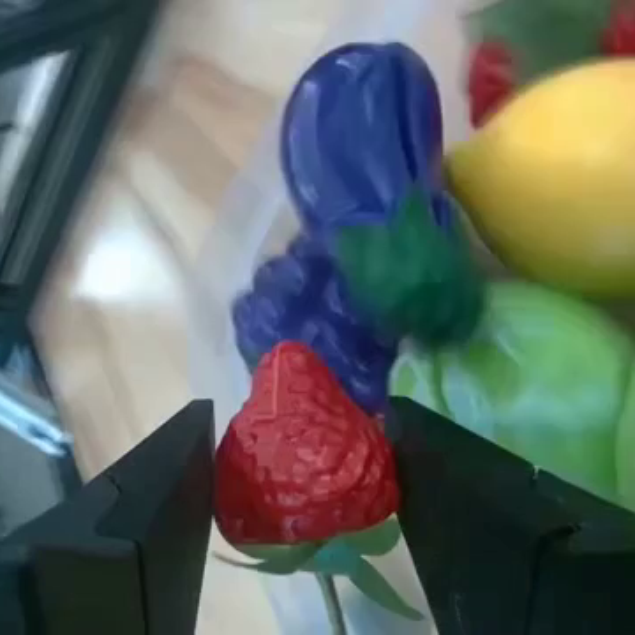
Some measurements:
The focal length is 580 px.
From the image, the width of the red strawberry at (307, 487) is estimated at 3 centimetres.
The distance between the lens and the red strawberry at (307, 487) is 9 centimetres.
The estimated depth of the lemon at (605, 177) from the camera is 10 centimetres.
